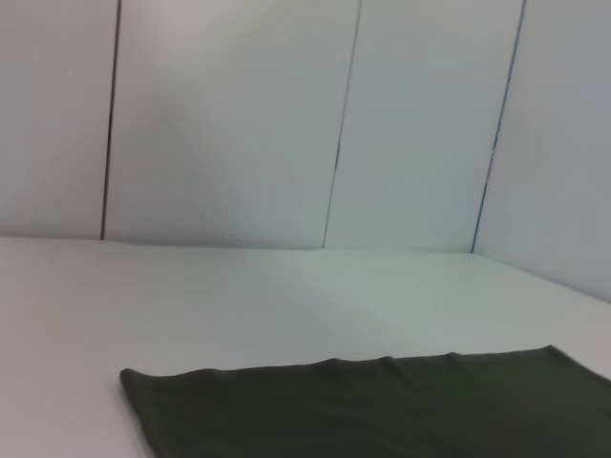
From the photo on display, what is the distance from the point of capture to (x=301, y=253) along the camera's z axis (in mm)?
1035

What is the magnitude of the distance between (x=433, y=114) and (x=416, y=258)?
279 mm

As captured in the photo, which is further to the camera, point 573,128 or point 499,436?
point 573,128

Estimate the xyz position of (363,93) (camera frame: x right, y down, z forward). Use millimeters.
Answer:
(115, -249, 1038)

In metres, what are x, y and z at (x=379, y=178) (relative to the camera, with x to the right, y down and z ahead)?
(0.152, -0.102, 1.099)

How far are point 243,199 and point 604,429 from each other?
2.075 feet

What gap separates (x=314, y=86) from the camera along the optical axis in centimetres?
99.2

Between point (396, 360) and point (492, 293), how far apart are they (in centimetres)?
40.5

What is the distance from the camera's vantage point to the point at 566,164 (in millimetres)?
1096

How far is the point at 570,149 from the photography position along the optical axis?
108.8cm

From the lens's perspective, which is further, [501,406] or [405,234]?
[405,234]

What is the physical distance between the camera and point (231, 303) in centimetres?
72.5

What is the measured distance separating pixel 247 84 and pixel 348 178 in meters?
0.26

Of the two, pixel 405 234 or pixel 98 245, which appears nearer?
pixel 98 245

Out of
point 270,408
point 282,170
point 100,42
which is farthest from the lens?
point 282,170

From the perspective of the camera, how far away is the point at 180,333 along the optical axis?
611 mm

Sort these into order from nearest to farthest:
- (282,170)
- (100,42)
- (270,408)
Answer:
(270,408) → (100,42) → (282,170)

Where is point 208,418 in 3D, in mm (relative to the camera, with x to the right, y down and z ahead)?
(-70, 144, 453)

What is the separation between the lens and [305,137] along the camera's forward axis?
3.308ft

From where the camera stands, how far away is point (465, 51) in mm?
1127

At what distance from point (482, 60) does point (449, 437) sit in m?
0.88

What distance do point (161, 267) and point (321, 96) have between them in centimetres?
40.6

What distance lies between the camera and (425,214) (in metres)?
1.18
